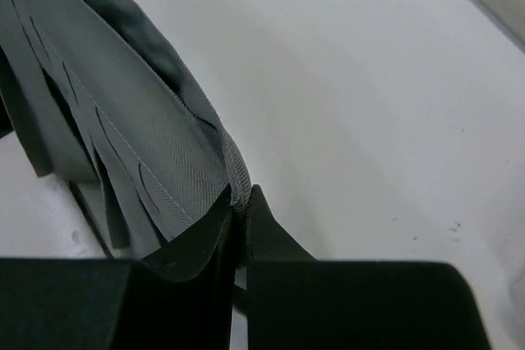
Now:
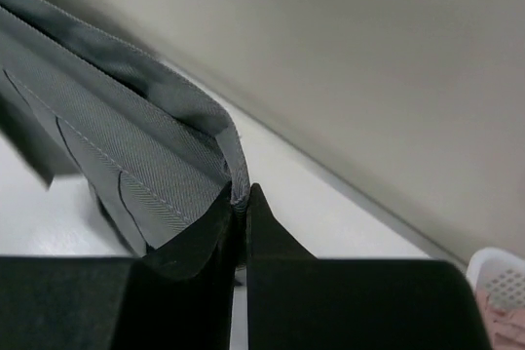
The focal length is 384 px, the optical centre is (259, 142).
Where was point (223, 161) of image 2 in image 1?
moved
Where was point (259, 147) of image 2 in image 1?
out of view
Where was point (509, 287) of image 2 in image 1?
out of view
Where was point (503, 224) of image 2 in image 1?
out of view
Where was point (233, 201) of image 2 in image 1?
on the gripper
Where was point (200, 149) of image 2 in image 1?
moved
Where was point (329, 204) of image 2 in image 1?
[501, 52]
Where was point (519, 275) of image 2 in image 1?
out of view
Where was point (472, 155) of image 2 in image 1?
out of view
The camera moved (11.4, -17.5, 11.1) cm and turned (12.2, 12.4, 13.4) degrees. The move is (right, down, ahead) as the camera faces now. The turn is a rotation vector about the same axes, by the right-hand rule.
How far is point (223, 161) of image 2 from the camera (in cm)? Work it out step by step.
Match in image 1: it moved, so can't triangulate
Depth by eye ≈ 14.5 cm
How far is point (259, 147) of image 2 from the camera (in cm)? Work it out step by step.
Match in image 1: out of view, so can't triangulate
Depth by eye ≈ 64.8 cm
